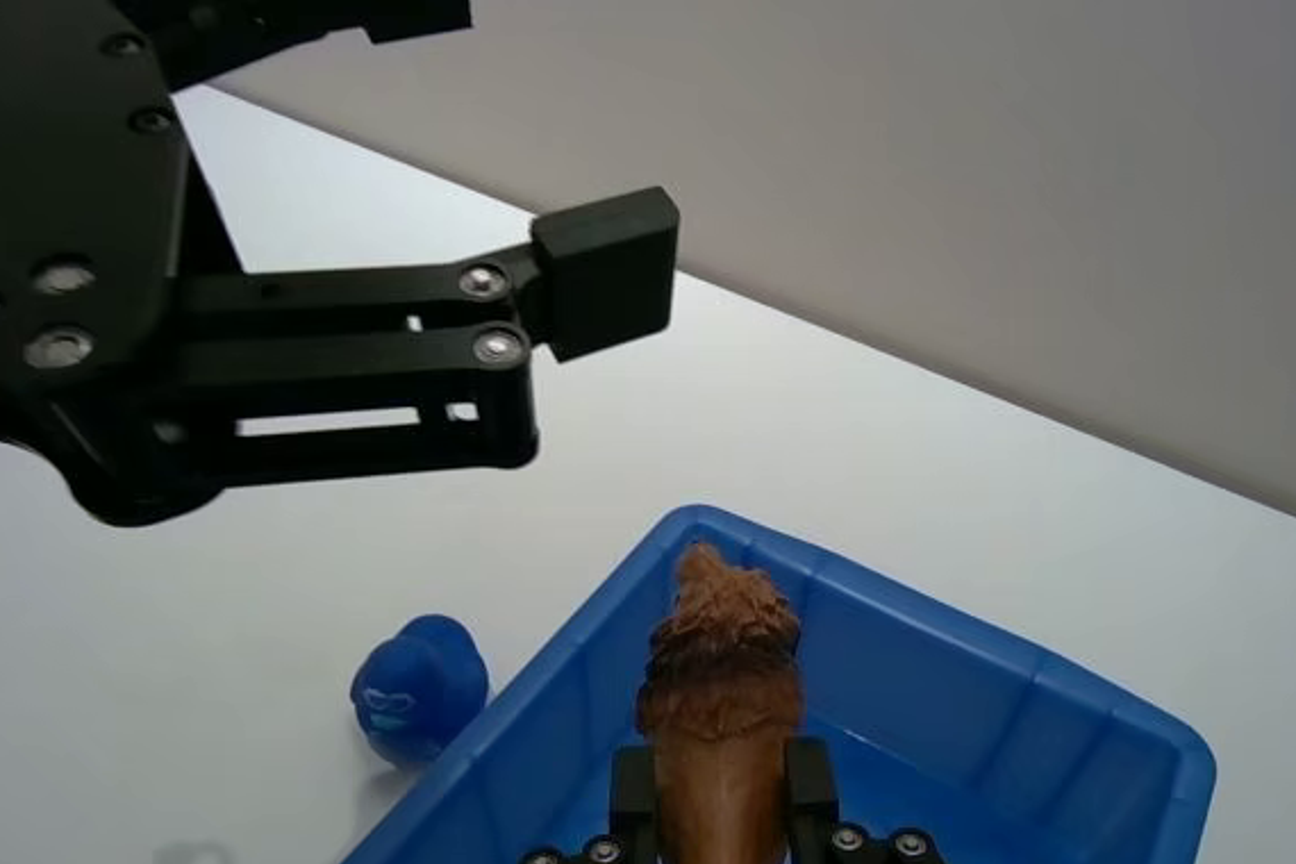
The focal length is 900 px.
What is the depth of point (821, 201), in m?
0.49
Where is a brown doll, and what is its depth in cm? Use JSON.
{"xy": [721, 701], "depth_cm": 15.4}
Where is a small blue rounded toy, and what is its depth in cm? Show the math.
Location: (417, 692)
Opposite edges: (369, 739), (470, 637)
Size in pixels = √((470 − 369)² + (739 − 637)²) = 144 px
Real size ≈ 4.7 cm
Distance = focal length × real size / size in pixels = 900 × 4.7 / 144 = 29.4 cm
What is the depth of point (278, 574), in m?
0.37
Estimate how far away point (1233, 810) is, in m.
0.32
